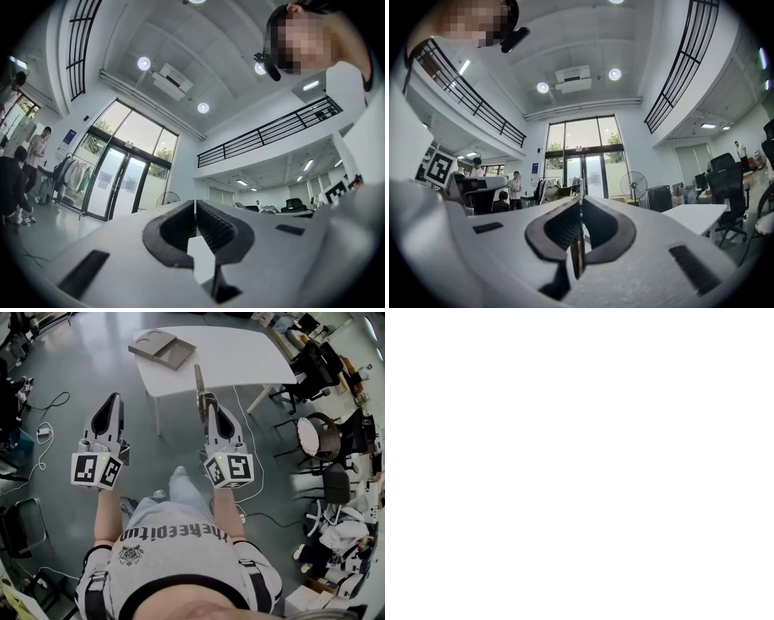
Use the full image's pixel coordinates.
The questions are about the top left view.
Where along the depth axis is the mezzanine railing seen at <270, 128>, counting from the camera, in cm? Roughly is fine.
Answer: Roughly 277 cm.
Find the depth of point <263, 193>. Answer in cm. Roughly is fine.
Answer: Around 557 cm.
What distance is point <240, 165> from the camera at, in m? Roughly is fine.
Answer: 2.97 m from the camera.
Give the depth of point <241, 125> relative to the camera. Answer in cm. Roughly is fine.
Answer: 385 cm or so.
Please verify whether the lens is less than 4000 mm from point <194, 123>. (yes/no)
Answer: no
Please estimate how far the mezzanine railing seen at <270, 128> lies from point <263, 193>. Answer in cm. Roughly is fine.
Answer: The distance is about 544 cm.
